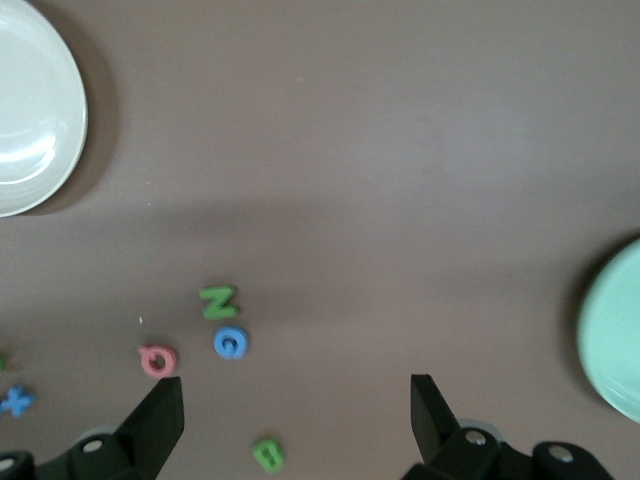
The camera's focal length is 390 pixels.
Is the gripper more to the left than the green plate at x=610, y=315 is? yes
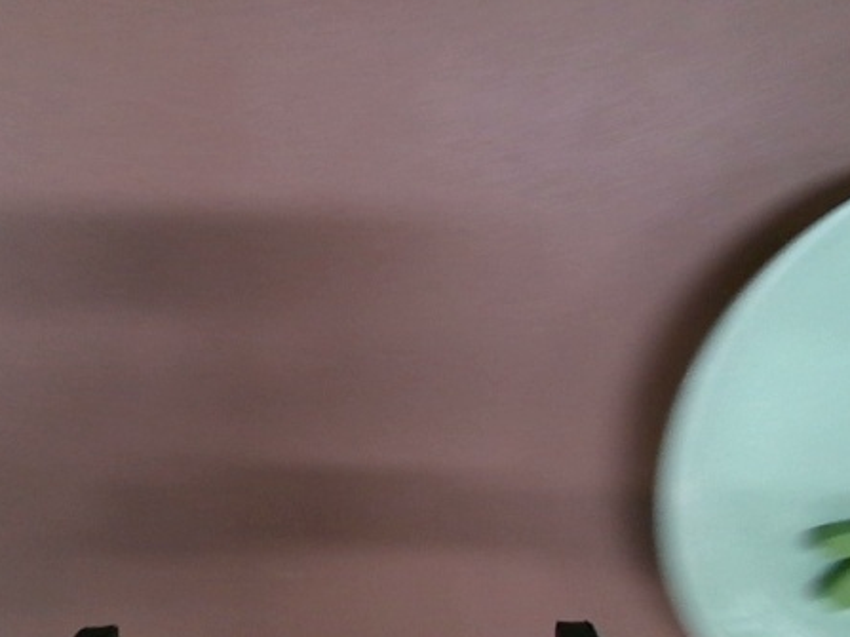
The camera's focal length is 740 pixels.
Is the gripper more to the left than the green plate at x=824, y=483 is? yes
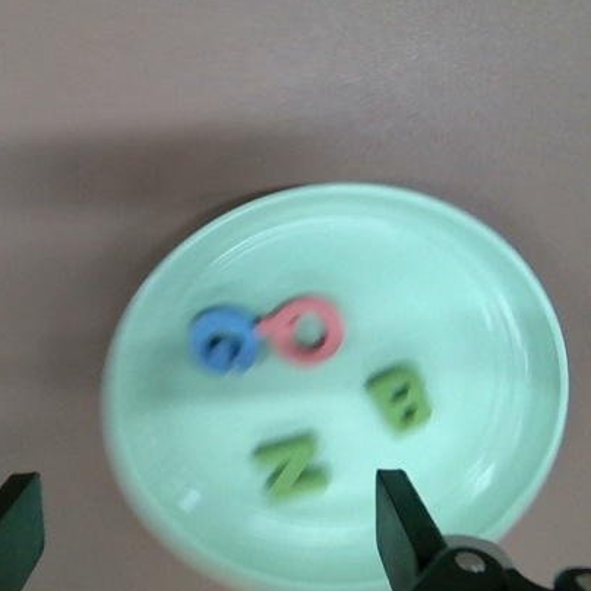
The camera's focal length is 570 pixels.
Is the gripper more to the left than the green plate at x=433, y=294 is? yes
